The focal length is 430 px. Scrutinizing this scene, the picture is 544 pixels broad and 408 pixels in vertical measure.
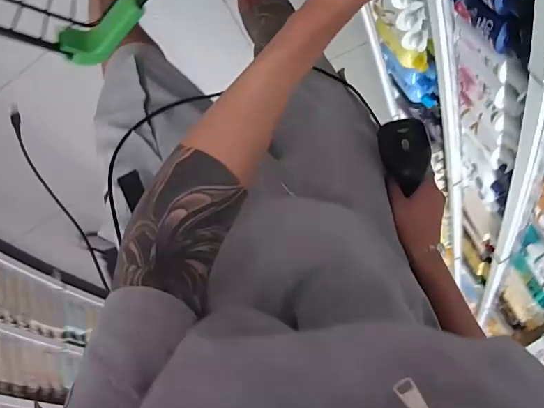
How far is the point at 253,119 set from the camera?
1.073 ft

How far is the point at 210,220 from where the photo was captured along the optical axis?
1.006 ft

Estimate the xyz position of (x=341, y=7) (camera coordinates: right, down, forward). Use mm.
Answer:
(56, -167, 337)

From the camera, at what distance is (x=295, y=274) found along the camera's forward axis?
37.0 cm

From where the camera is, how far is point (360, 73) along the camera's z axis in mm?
1476

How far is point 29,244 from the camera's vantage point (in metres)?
1.81

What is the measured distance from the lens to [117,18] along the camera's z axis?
35.7cm

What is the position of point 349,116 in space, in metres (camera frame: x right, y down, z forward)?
(0.107, -0.121, 0.584)

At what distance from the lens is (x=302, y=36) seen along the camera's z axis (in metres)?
0.34

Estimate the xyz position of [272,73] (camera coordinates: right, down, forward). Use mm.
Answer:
(-1, -102, 330)

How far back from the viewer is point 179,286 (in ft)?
0.91

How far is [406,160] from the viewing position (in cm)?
49.8
